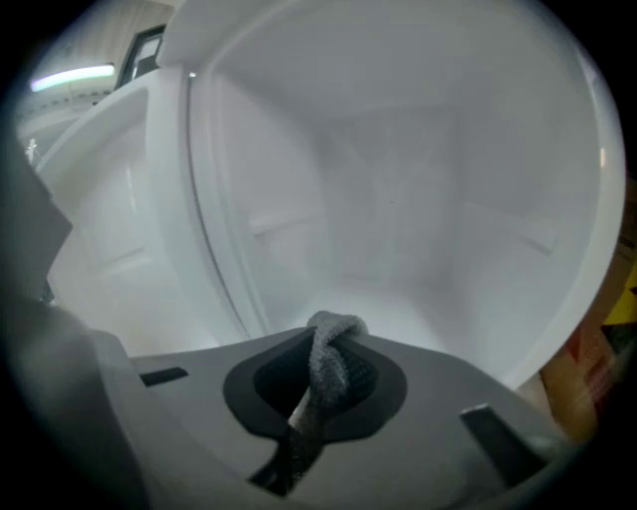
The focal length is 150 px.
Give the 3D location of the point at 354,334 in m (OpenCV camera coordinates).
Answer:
(0.021, 0.050, 0.084)

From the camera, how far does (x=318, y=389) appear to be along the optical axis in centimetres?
7.3

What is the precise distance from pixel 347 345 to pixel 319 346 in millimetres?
17

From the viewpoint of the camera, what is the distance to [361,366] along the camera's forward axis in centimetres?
6.2

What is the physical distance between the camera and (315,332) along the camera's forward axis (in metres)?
0.089

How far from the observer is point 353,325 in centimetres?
8.8

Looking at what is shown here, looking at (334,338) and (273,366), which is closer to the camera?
(273,366)

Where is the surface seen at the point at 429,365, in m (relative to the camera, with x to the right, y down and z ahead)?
(0.047, 0.048, 0.047)

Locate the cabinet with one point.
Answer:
(419, 198)

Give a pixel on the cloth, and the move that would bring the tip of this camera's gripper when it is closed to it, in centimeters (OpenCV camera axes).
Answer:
(327, 365), offset (1.2, 1.2, -3.1)

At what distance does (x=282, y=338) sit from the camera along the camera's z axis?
0.079 metres

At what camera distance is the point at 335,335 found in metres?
0.083

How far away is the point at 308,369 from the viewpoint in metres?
0.080

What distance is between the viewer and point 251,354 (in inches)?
2.38

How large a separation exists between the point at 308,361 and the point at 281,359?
0.025 metres
